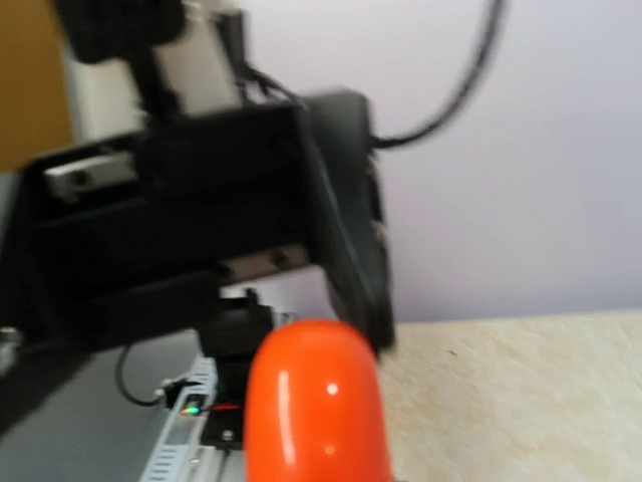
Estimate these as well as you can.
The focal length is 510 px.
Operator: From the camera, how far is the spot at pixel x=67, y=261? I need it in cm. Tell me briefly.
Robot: From the viewpoint of this photo, the spot at pixel x=67, y=261 is 14.5 cm away.
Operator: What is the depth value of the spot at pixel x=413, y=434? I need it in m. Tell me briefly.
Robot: From the viewpoint of this photo, the spot at pixel x=413, y=434 is 0.540 m away.
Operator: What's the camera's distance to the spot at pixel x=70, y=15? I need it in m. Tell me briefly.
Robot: The spot at pixel x=70, y=15 is at a depth of 0.128 m.
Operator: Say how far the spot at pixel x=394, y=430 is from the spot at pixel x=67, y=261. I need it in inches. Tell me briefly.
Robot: The distance from the spot at pixel x=394, y=430 to the spot at pixel x=67, y=261 is 19.0 in.
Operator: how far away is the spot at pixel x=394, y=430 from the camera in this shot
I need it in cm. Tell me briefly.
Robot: The z-distance from the camera to the spot at pixel x=394, y=430 is 54.9 cm.
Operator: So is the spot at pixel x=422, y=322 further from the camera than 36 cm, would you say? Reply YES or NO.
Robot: YES
